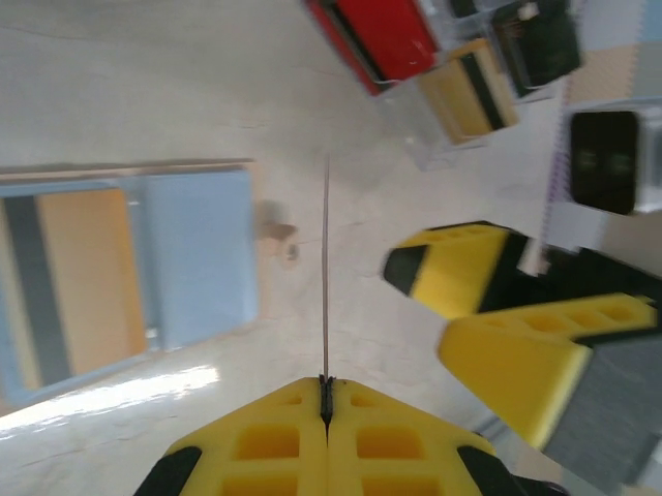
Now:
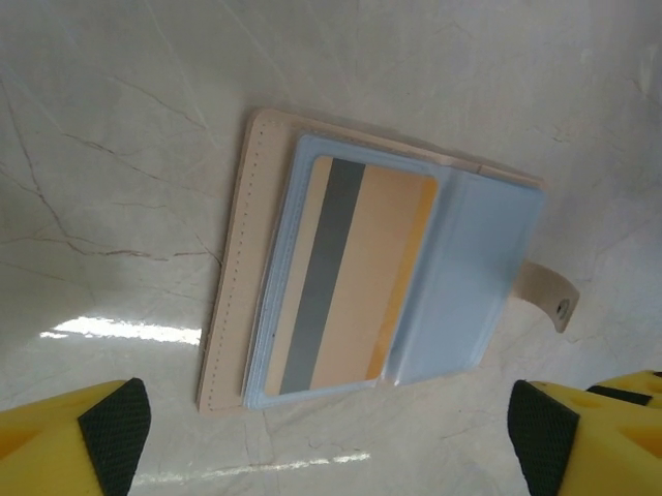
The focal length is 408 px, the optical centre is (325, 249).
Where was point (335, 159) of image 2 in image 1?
[5, 199]
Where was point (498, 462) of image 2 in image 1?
hidden
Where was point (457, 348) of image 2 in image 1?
[224, 310]
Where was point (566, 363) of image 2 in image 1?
[376, 294]
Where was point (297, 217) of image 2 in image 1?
out of view
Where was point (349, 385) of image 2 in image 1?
[118, 365]
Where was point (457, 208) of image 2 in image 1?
[157, 204]
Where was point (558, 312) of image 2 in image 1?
[292, 257]
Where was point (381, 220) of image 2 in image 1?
[79, 232]
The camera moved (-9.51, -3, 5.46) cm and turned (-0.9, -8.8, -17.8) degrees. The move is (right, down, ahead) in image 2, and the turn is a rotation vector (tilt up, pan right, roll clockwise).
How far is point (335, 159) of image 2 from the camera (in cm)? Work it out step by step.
Same point in image 1: (5, 199)
Lens distortion: small
With the camera's turn undone = (5, 199) rotated by (0.9, 8.8, 17.8) degrees = (122, 120)
Parallax in x = 122 − 335 = -213 px
Pixels from centre = 122 − 325 = -203 px
Depth = (focal length × move right − pixels from centre × move ahead) / parallax = (408 × (-9.51) − (-203) × 5.46) / (-213) = (-3880.08 − (-1108.38)) / (-213) = -2771.7 / (-213) = 13.0 cm
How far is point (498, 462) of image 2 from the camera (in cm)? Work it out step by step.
Same point in image 1: hidden, so can't triangulate
Depth ≈ 30.4 cm
